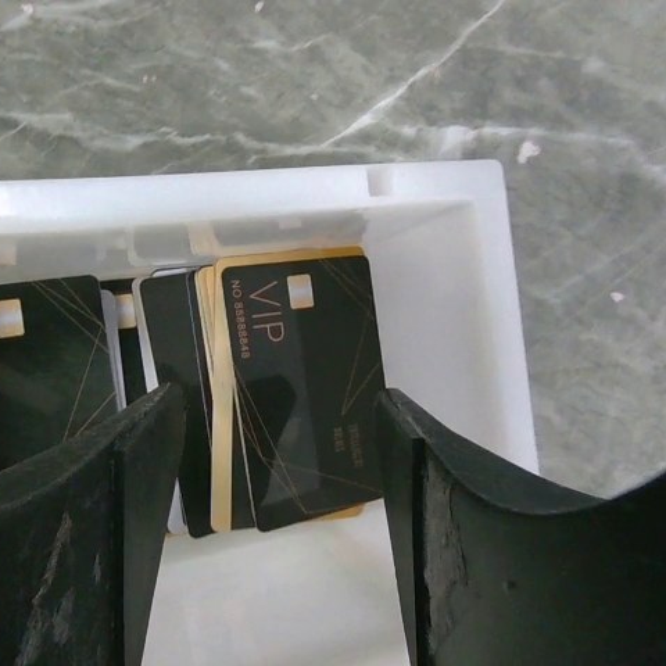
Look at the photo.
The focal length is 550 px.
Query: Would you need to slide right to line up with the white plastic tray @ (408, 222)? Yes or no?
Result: yes
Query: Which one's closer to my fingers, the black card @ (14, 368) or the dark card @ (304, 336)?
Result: dark card
